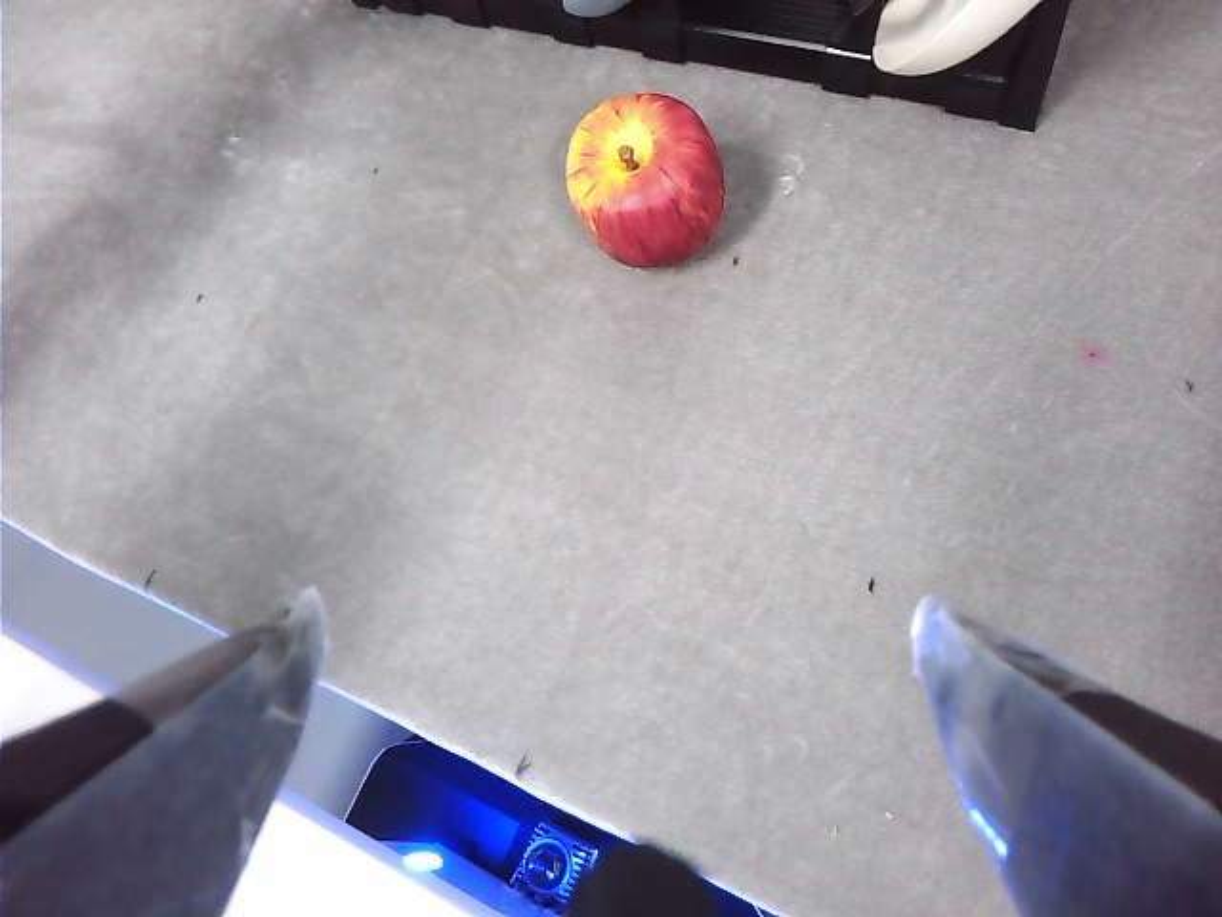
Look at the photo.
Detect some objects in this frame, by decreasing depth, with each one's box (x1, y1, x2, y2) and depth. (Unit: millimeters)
black plastic crate: [353, 0, 1069, 130]; 415 mm
red apple: [567, 94, 724, 267]; 368 mm

